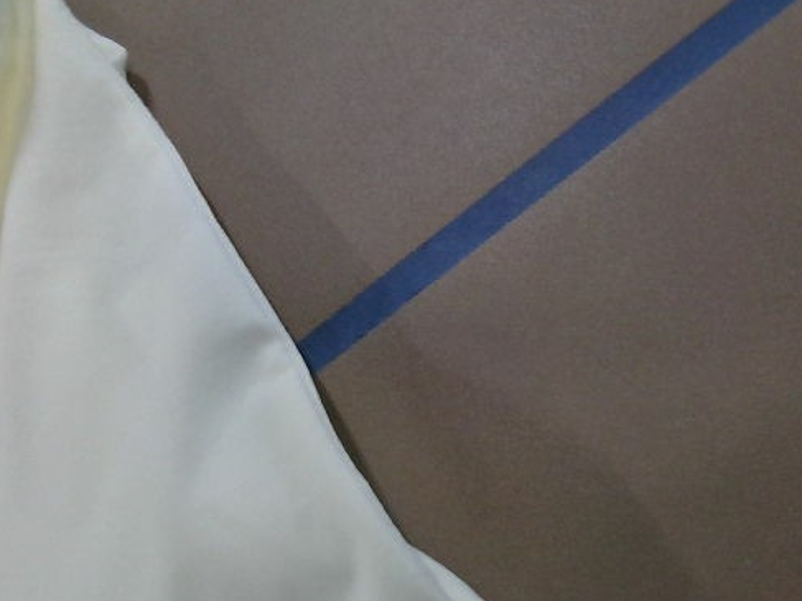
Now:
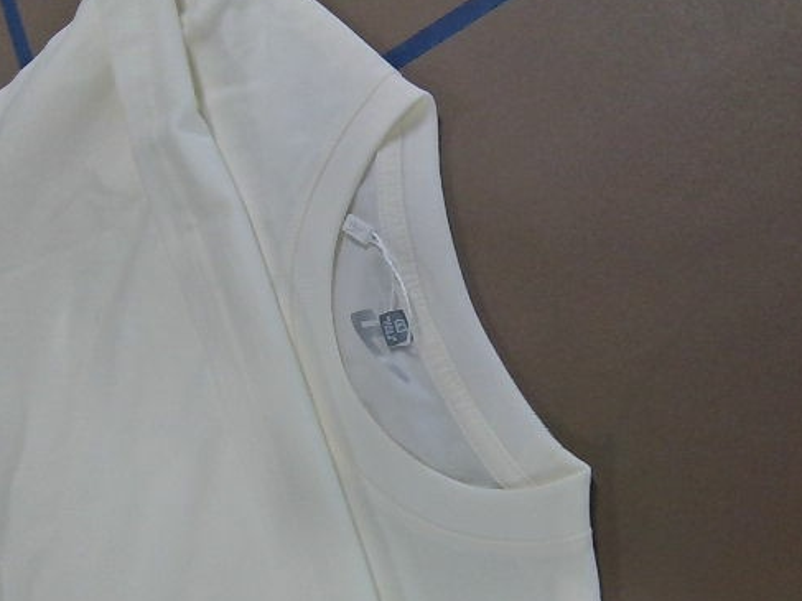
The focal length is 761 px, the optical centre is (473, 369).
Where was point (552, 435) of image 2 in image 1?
out of view
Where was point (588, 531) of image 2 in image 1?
out of view
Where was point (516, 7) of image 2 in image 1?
[391, 338]
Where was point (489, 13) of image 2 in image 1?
[350, 352]
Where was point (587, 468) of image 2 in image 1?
out of view
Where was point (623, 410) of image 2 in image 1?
out of view
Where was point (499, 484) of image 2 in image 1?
out of view
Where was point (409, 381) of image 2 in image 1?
out of view
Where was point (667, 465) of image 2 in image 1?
out of view
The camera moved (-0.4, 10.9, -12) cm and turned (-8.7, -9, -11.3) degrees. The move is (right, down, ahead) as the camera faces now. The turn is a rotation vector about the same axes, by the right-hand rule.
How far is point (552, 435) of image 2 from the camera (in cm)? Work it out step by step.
Match in image 1: out of view, so can't triangulate
Depth by eye ≈ 29.0 cm
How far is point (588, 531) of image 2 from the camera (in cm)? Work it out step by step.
Match in image 1: out of view, so can't triangulate
Depth by eye ≈ 27.9 cm
